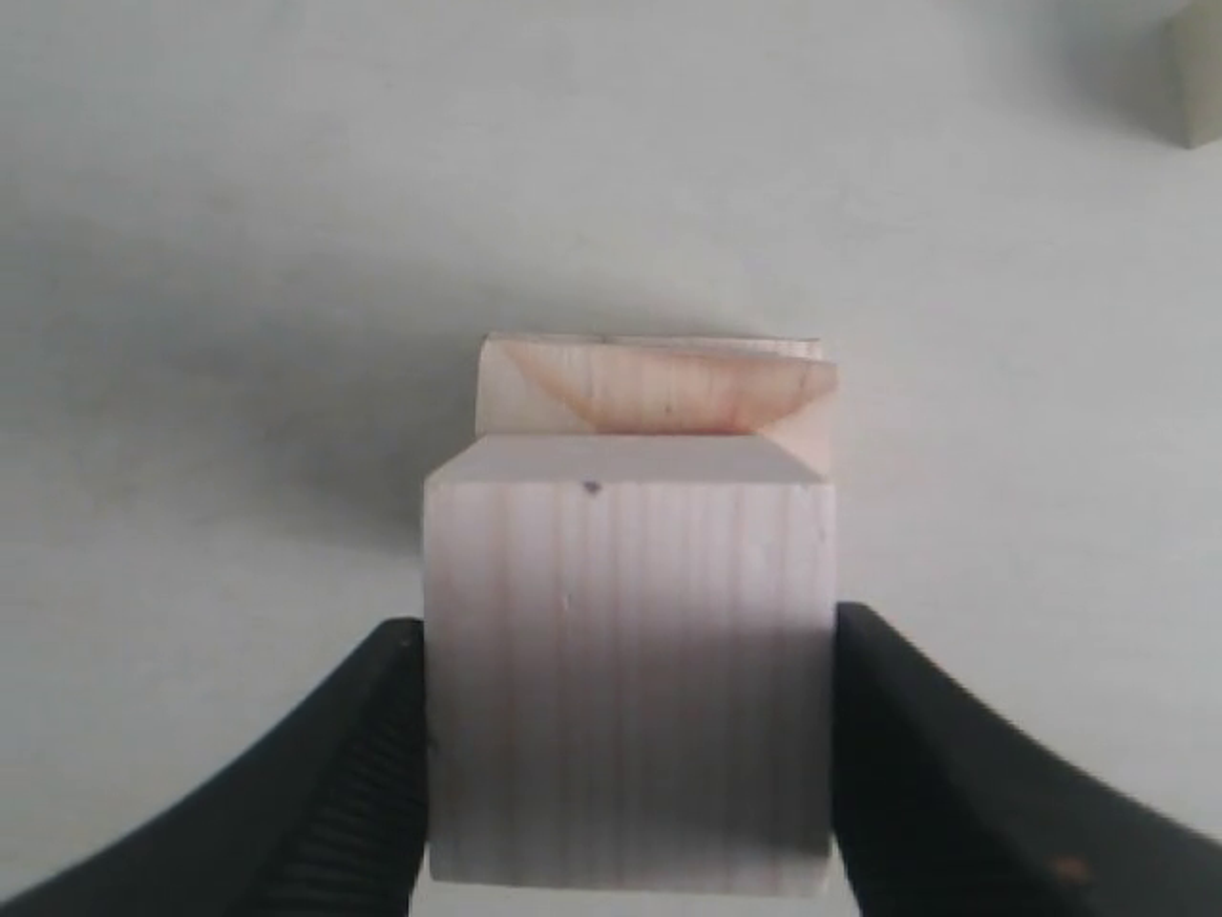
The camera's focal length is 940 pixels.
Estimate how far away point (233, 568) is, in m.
0.315
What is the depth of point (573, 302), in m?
0.299
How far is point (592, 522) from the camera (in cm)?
11.3
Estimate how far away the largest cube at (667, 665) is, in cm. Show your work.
Physical size ~ 4.8 cm
Endpoints: (428, 665), (829, 665)
Apparent size = 829 - 428 = 401 px
Depth = focal length * physical size / apparent size = 940 * 4.8 / 401 = 11.3 cm
